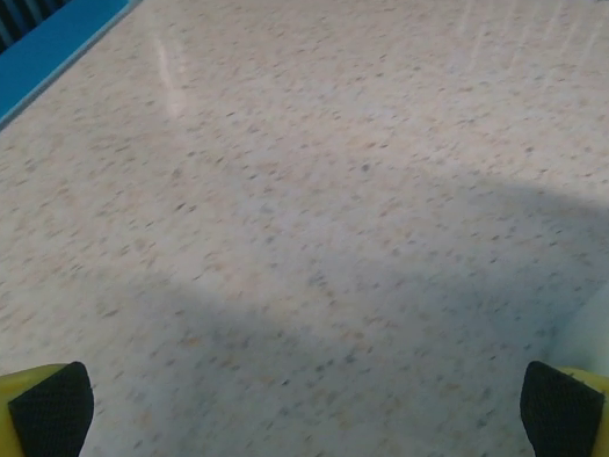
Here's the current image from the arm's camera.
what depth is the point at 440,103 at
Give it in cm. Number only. 28.4
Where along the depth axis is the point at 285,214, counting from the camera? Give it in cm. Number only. 23.0
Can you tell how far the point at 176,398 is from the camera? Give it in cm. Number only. 17.3
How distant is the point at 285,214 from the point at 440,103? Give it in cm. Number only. 13.1
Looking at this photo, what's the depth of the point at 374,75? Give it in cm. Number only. 30.3
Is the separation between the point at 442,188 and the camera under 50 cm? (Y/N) Y
